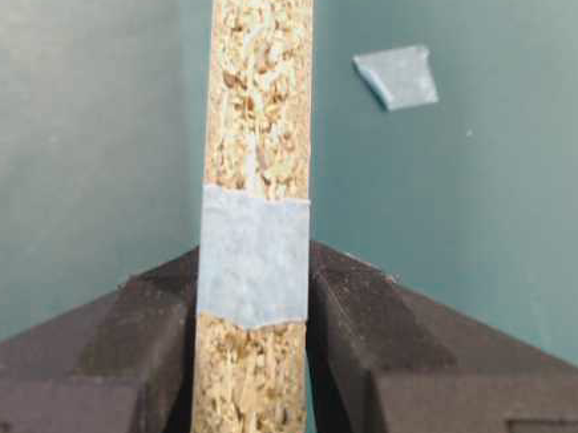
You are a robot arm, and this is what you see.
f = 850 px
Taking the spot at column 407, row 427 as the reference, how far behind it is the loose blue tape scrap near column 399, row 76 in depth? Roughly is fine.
~144mm
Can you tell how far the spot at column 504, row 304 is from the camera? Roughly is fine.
~195mm
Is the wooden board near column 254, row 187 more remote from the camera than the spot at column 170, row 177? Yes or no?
no
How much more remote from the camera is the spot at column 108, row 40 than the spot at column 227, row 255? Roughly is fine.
~107mm
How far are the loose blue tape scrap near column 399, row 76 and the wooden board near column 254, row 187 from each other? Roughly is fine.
~111mm
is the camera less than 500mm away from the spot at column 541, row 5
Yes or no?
yes
